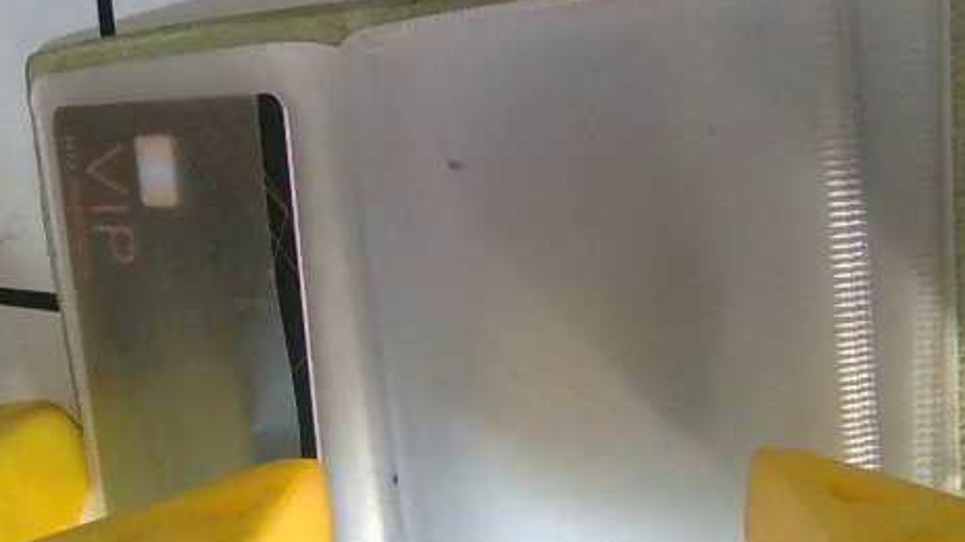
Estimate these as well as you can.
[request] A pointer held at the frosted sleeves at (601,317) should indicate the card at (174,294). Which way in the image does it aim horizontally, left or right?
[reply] left
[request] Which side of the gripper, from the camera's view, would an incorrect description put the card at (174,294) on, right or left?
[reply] right
